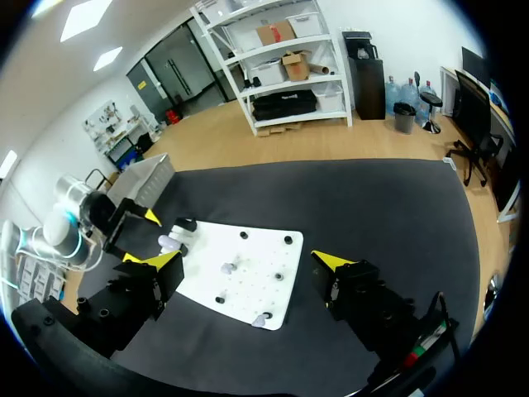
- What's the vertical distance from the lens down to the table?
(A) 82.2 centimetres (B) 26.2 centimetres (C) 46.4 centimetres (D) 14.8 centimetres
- (B) 26.2 centimetres
